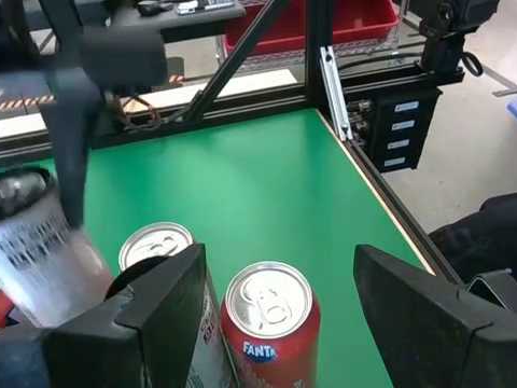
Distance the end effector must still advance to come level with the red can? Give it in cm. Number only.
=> 7.0
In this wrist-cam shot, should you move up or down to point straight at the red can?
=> down
